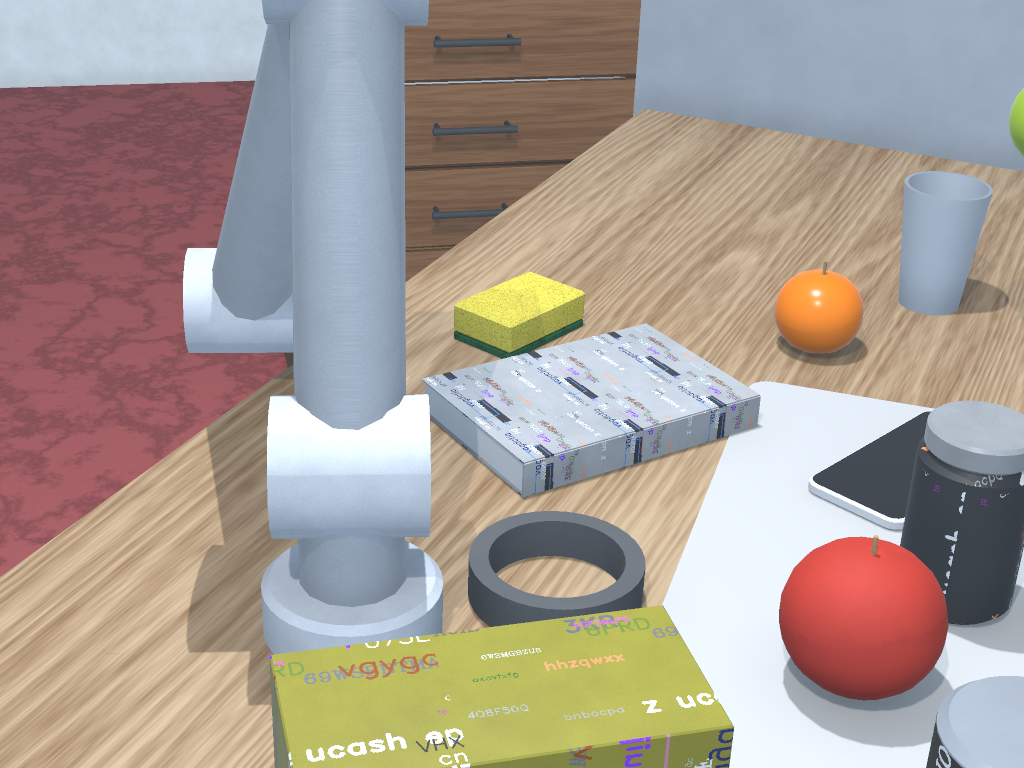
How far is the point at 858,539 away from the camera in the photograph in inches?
30.62

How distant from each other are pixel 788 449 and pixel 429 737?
475 mm

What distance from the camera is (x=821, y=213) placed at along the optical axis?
1412 millimetres

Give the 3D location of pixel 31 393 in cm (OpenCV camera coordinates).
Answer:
(-77.5, 1.5, 247.5)

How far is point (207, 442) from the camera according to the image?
997 mm

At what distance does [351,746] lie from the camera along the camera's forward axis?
0.593 m

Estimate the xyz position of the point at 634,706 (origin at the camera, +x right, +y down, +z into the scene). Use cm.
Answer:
(5.0, 13.0, 62.0)

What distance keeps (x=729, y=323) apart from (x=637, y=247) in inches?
6.41

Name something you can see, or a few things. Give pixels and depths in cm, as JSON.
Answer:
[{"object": "jar", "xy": [969, 507], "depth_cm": 80.4}, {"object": "cup", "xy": [939, 238], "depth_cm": 118.0}]

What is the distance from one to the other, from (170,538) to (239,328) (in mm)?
179

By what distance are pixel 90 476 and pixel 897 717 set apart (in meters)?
1.690

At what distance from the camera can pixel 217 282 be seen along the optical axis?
1.003m

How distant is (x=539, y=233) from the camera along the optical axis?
4.410 feet

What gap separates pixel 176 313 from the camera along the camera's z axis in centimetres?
276.5

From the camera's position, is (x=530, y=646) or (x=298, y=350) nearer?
(x=530, y=646)

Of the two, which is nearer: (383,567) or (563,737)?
(563,737)

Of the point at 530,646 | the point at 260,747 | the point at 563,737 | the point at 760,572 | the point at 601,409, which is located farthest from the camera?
the point at 601,409

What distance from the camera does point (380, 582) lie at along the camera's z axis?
30.77 inches
